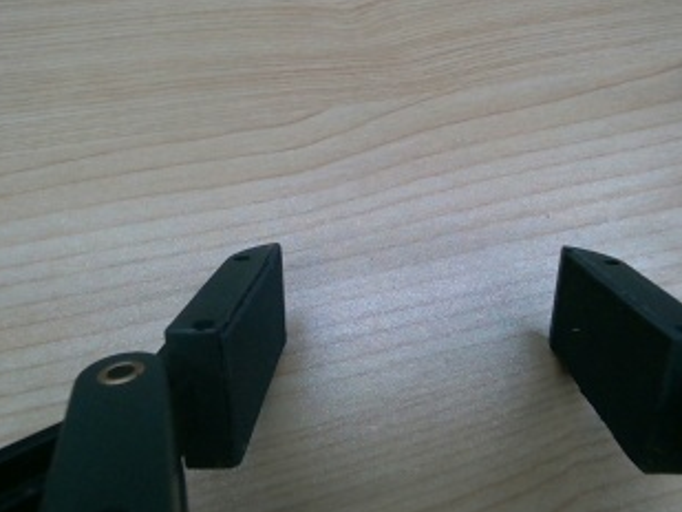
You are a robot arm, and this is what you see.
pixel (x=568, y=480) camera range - 0.09 meters
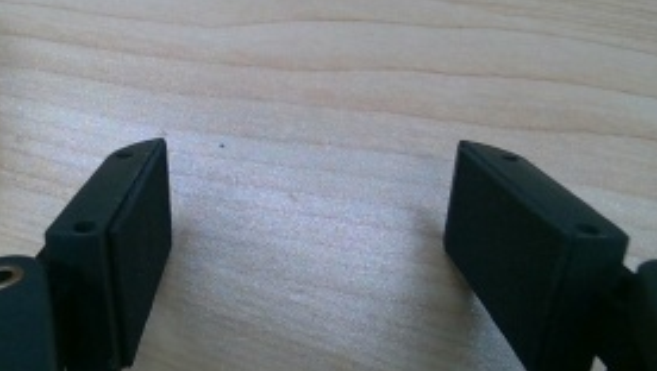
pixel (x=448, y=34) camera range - 0.14 meters
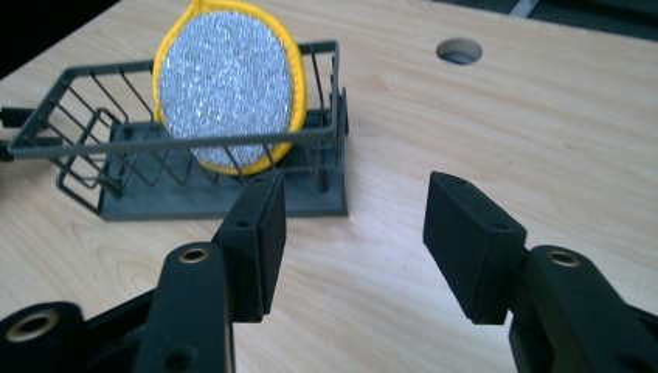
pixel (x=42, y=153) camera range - 0.23 meters
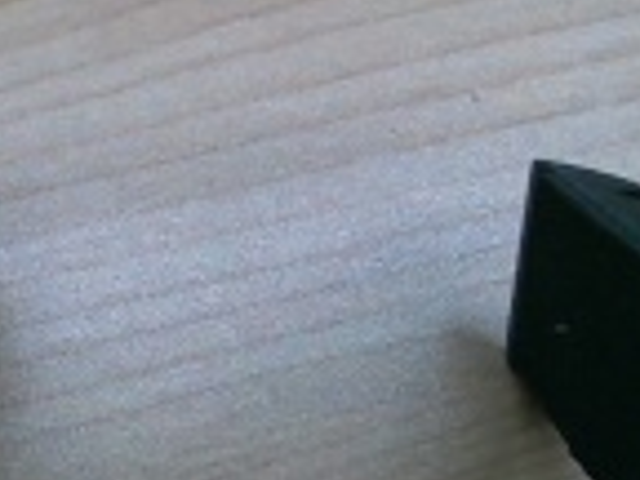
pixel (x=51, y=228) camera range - 0.11 meters
